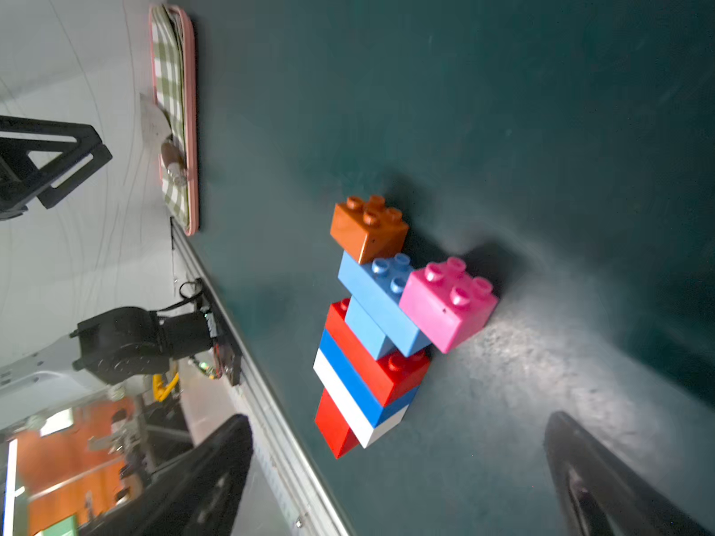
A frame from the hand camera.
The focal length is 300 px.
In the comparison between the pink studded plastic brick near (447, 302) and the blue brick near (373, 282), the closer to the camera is the pink studded plastic brick.
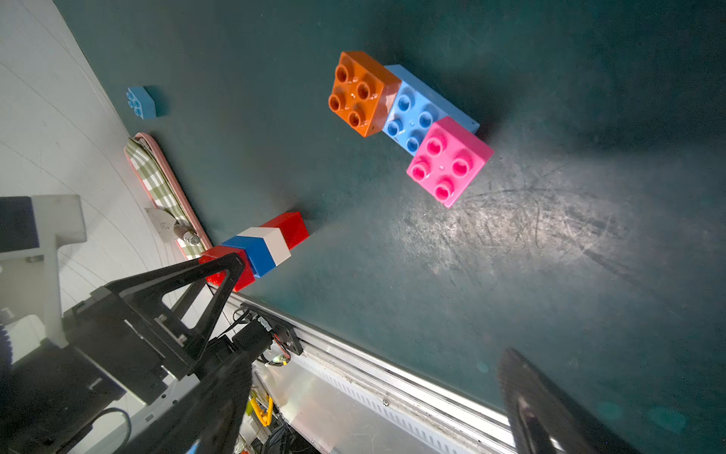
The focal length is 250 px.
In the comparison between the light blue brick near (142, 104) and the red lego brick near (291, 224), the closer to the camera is the red lego brick.
